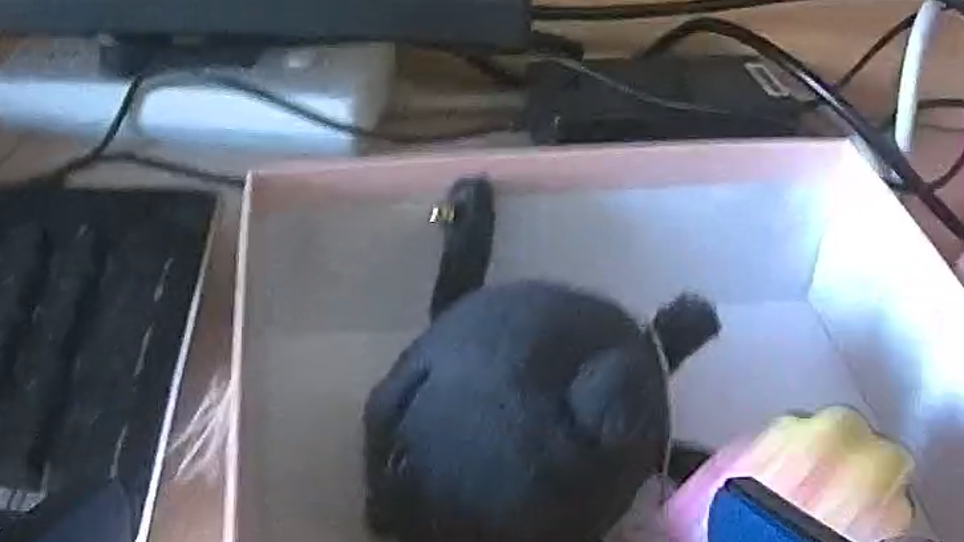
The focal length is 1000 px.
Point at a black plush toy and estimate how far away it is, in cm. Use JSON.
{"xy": [518, 428], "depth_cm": 21.9}
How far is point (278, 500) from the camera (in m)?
0.26
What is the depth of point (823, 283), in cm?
32.3
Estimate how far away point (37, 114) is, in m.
0.43
